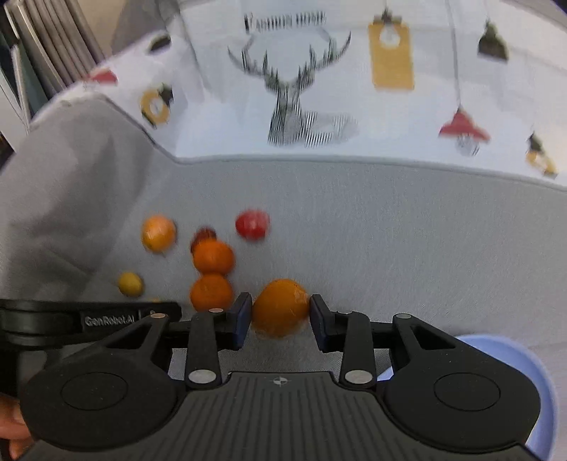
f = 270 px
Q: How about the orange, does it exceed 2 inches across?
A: Nope
